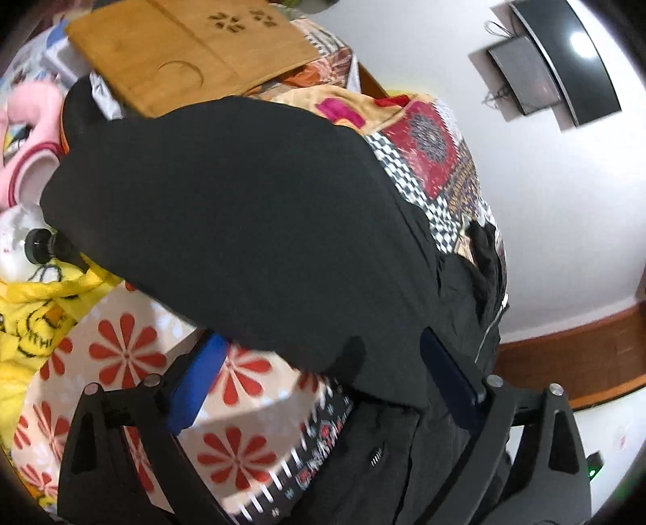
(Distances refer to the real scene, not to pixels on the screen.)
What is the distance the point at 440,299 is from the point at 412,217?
101 mm

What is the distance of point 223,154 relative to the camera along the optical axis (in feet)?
0.440

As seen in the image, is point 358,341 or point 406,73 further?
point 406,73

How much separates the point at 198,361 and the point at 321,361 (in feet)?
0.227

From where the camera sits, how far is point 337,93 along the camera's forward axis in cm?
38.8

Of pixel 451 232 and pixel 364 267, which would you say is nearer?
pixel 364 267

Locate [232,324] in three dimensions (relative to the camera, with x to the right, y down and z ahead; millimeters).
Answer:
(-43, 31, 109)

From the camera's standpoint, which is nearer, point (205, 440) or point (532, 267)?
point (205, 440)

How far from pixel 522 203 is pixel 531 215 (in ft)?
0.374

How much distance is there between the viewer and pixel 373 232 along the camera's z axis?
0.178m

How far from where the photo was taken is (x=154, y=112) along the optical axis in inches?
7.84

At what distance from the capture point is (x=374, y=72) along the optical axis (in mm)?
1065

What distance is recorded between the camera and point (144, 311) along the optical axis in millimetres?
92

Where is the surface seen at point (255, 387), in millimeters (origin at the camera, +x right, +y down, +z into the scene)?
(-34, 63, 108)

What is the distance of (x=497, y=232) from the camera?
65.9 cm

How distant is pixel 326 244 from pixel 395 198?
0.102 metres

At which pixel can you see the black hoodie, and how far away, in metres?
(250,210), 0.131 metres

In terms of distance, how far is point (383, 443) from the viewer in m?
0.143
